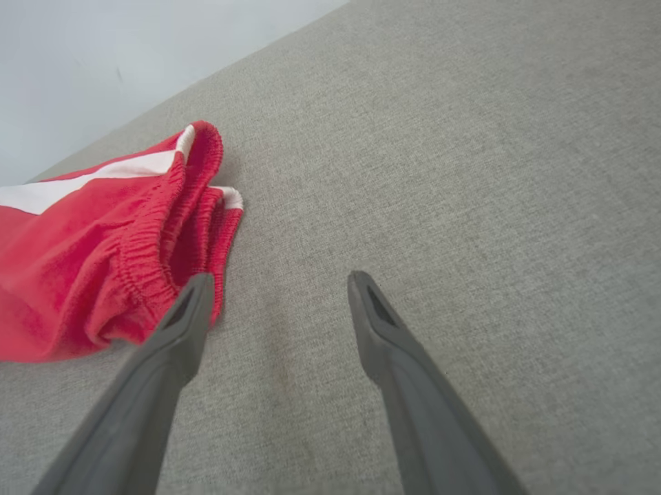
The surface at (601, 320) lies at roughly 4.9 in from the camera.
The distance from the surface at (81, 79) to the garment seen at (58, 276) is 16.6 in.
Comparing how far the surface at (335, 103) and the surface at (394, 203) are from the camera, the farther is the surface at (335, 103).
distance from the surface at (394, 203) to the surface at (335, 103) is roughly 3.8 in
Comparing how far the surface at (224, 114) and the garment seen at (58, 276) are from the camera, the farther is the surface at (224, 114).
